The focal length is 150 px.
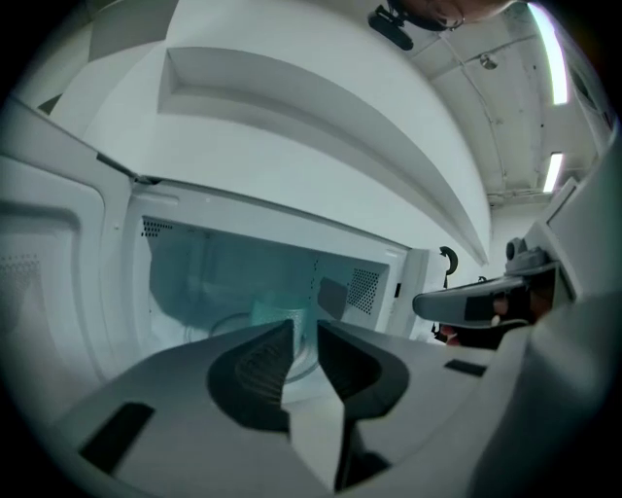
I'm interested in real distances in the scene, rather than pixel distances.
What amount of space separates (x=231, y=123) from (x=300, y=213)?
45.8cm

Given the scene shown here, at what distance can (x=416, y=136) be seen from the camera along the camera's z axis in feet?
1.417

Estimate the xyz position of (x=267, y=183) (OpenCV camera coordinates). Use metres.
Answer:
(-0.122, -0.187, 0.388)

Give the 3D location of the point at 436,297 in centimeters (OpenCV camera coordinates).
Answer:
(11.2, 4.3, 10.3)

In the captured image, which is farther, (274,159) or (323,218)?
(274,159)

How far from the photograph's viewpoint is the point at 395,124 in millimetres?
382

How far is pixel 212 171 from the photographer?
32.4 centimetres

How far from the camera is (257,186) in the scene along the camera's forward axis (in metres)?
0.377

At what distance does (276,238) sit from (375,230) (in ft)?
1.742

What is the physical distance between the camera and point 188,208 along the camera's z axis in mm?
97

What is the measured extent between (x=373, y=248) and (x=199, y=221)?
0.184m

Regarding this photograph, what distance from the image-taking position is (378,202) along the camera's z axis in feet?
1.867

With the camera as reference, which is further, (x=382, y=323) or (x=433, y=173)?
(x=433, y=173)

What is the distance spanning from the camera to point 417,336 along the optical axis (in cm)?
18.1

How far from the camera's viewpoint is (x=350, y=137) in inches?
19.61

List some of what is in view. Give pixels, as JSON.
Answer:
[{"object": "pale translucent cup", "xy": [278, 313]}]

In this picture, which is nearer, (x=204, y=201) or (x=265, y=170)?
(x=204, y=201)

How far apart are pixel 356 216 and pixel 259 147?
395 millimetres
